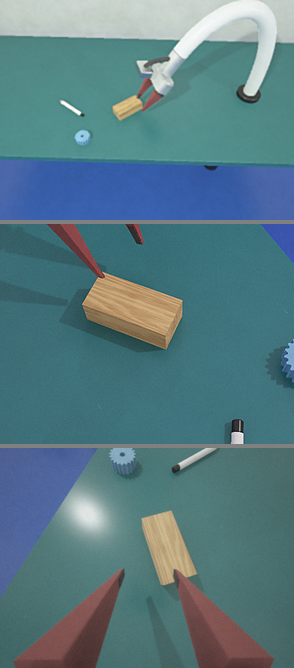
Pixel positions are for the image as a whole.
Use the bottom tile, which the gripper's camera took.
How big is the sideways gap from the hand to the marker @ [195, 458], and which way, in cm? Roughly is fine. 9cm right
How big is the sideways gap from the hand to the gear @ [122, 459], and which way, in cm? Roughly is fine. 5cm left
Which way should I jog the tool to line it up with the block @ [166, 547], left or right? right
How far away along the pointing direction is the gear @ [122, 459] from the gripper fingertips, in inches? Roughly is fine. 5in
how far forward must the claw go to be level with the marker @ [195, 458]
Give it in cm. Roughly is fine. 16cm
